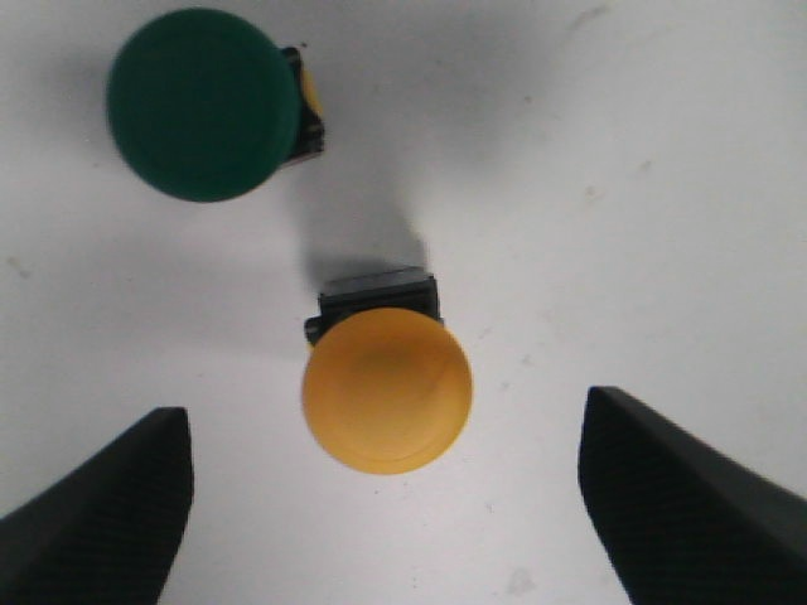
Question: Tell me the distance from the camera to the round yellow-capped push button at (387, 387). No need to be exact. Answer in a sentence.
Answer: From the lens, the round yellow-capped push button at (387, 387) is about 14 cm away.

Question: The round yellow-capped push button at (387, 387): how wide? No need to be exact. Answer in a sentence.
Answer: From the image, the width of the round yellow-capped push button at (387, 387) is estimated at 4 cm.

